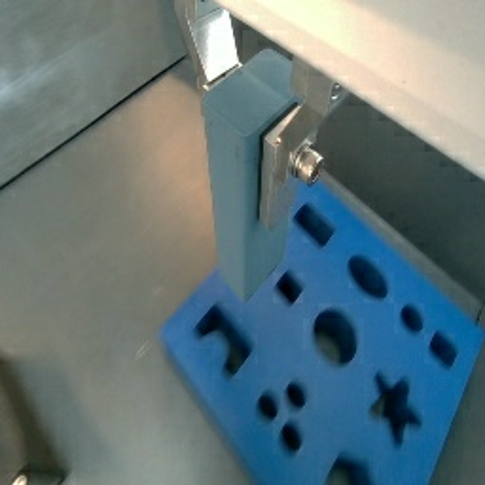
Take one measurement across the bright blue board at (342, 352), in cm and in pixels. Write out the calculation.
Real size ≈ 23.2 cm
Opposite edges: (241, 461), (417, 274)
Size in pixels = sqrt((417 - 241)^2 + (461 - 274)^2) = 257 px
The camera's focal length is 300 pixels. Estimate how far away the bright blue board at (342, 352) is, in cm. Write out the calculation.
Depth = focal length * real size / size in pixels = 300 * 23.2 / 257 = 27.1 cm
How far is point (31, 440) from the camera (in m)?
0.28
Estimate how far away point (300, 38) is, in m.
0.07
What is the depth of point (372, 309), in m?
0.30
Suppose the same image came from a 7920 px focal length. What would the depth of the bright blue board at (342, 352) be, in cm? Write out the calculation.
Depth = focal length * real size / size in pixels = 7920 * 23.2 / 257 = 715.0 cm
